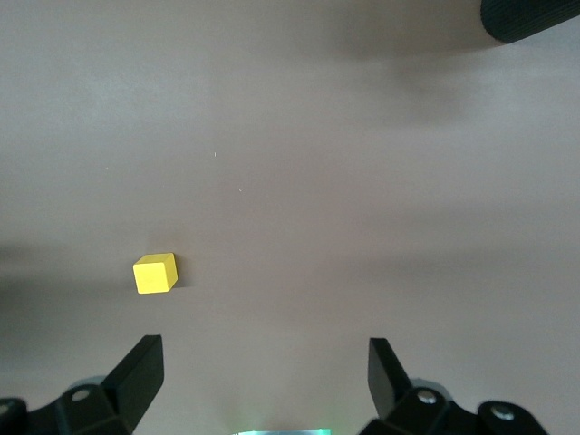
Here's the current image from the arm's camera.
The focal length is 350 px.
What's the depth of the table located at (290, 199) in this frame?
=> approximately 22.3in
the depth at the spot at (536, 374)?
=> approximately 25.3in
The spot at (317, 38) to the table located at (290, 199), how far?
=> approximately 9.6in
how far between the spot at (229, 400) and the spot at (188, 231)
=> approximately 13.0in
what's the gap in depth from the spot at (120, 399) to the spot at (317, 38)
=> approximately 15.8in
